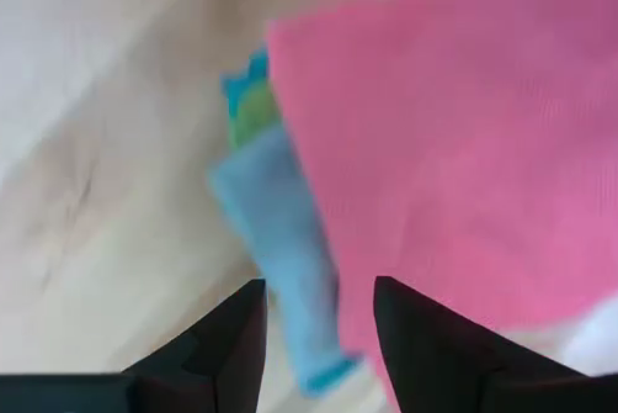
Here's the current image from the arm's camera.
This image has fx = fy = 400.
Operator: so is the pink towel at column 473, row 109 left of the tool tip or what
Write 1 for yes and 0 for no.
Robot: 0
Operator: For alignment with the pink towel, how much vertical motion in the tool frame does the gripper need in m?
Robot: up by 0.046 metres
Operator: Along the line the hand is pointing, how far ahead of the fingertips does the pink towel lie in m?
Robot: 0.049 metres
